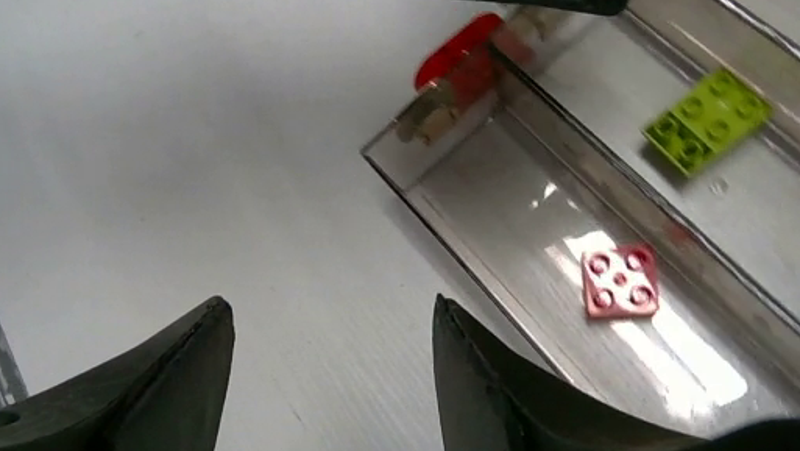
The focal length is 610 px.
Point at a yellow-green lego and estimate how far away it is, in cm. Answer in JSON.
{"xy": [708, 120], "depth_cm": 28.5}
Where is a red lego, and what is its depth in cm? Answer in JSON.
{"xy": [621, 280], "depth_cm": 29.0}
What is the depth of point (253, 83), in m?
0.403
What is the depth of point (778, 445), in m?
0.034
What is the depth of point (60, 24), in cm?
48.2
